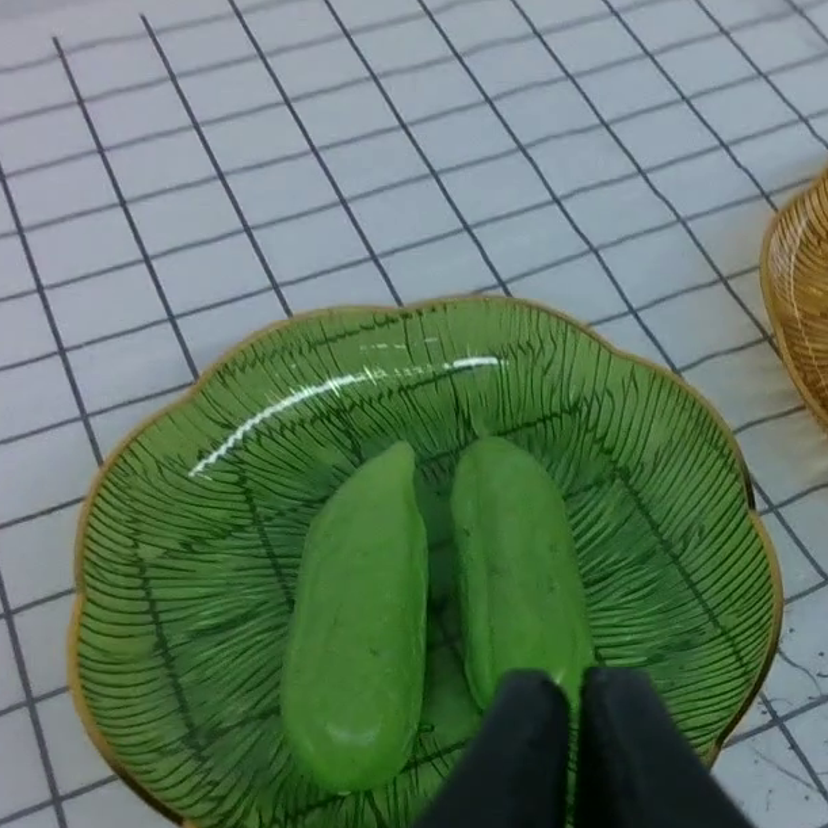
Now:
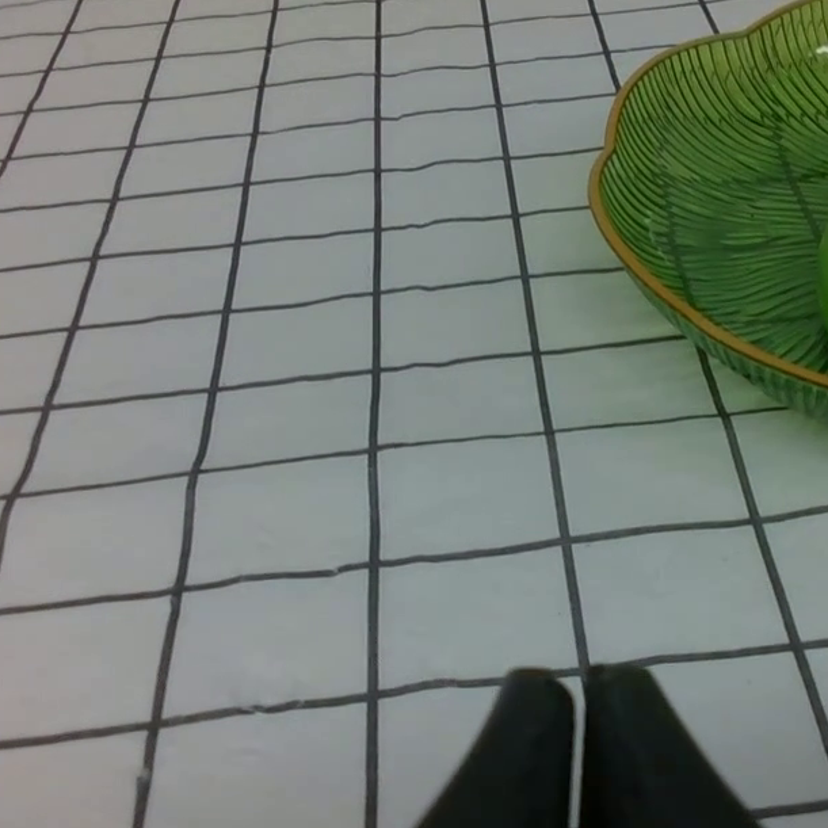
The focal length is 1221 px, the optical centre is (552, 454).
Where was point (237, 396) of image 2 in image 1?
out of view
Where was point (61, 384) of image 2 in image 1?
out of view
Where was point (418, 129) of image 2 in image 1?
out of view
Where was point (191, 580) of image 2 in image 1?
out of view
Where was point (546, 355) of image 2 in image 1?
[67, 801]
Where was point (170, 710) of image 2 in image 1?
out of view
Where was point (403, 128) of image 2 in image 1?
out of view
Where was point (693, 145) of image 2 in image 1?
[162, 520]
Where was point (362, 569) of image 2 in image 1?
out of view
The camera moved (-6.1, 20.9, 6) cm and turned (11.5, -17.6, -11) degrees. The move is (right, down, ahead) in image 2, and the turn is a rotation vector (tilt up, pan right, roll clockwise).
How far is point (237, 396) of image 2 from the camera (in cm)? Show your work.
Same point in image 1: out of view, so can't triangulate
Depth by eye ≈ 35.3 cm
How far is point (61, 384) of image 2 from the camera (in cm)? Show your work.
Same point in image 1: out of view, so can't triangulate
Depth by eye ≈ 36.3 cm
